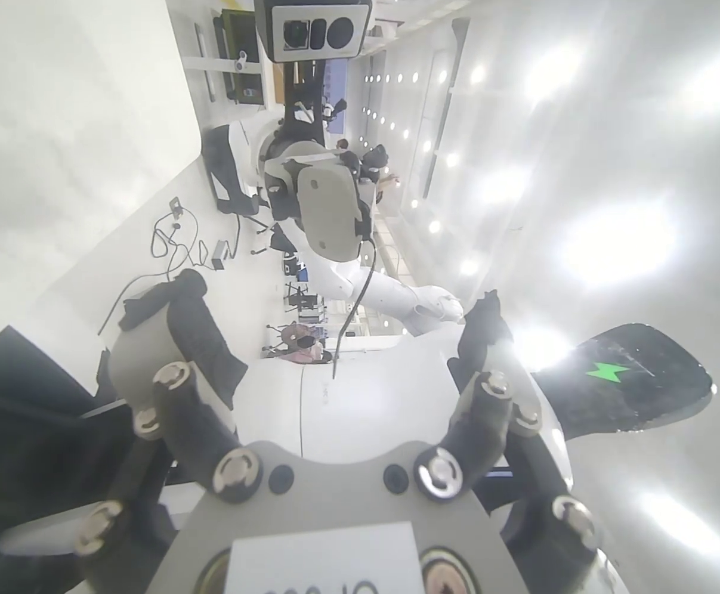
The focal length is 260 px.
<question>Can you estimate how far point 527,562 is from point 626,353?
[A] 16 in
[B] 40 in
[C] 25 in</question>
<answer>[C]</answer>
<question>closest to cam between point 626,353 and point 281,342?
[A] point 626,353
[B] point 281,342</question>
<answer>[A]</answer>
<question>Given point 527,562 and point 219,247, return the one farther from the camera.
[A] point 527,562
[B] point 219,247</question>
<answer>[B]</answer>
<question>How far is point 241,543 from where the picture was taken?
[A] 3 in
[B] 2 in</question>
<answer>[B]</answer>
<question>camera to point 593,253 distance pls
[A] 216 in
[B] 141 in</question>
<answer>[B]</answer>
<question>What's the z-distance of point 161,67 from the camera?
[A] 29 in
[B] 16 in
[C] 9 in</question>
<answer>[B]</answer>
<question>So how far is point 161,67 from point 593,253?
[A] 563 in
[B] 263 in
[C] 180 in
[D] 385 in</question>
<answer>[C]</answer>
